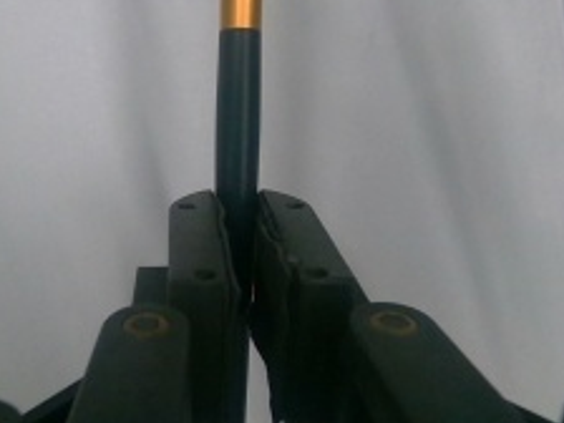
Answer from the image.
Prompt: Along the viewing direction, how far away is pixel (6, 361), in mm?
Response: Pixel (6, 361) sits about 135 mm away.

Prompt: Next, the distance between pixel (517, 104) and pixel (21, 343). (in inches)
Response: Straight line: 6 in.

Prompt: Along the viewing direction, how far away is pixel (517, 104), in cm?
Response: 16 cm or so.

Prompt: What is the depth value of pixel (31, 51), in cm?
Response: I'd say 13 cm.

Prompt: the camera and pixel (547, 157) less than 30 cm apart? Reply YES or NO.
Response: YES

